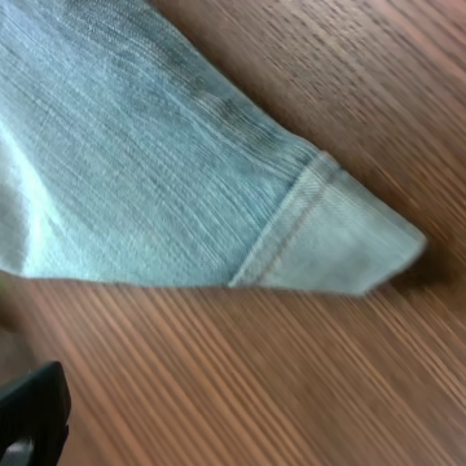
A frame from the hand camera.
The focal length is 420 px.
### How deep is the denim near (79, 161) relative to the fingertips, in the gripper's pointing direction?
A. 0.096 m B. 0.055 m C. 0.168 m D. 0.031 m
A. 0.096 m

### left/right + up/down from the gripper's centerline to the denim near (79, 161)
A. 0.082 m to the right, 0.026 m up B. 0.082 m to the right, 0.026 m down C. 0.082 m to the left, 0.026 m up D. 0.082 m to the left, 0.026 m down
C. 0.082 m to the left, 0.026 m up

